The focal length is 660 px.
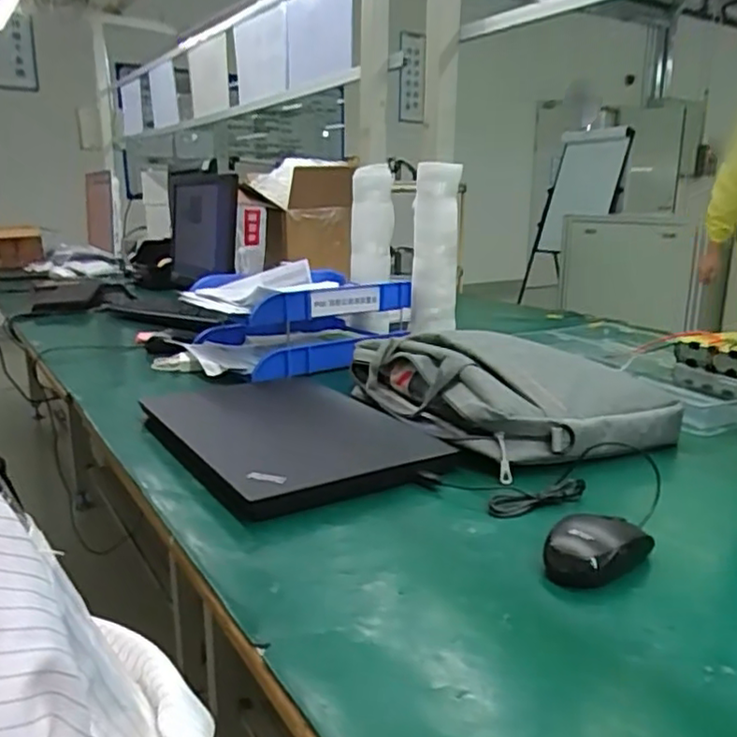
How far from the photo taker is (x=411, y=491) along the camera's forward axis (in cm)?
68.6

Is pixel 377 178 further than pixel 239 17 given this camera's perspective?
No

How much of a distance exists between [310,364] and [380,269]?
13.79 inches

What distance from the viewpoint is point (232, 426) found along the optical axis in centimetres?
81.0

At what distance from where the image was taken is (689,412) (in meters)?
0.897

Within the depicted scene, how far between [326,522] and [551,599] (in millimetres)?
212

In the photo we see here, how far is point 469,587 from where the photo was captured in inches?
20.11

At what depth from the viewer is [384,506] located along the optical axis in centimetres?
65.6

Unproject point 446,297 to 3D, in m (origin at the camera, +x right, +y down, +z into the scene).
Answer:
(0.145, -0.131, 1.222)

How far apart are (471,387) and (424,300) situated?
0.497 metres

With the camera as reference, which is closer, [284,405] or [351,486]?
[351,486]

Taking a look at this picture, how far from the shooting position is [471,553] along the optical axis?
0.569 m

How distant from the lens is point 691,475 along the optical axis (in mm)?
764

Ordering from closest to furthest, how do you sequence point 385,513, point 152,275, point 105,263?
point 385,513 < point 152,275 < point 105,263

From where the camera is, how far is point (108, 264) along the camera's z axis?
235.1 centimetres

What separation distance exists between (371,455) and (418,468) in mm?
53

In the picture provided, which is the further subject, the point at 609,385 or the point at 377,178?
the point at 377,178

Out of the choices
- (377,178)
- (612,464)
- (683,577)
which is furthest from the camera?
(377,178)

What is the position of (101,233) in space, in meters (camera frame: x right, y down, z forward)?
(-0.997, -0.505, 2.461)

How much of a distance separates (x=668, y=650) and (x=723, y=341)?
0.769 m

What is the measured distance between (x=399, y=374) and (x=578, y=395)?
24.7 cm

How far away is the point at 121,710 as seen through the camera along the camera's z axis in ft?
0.819

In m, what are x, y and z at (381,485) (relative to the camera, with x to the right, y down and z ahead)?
(0.013, 0.122, 0.686)
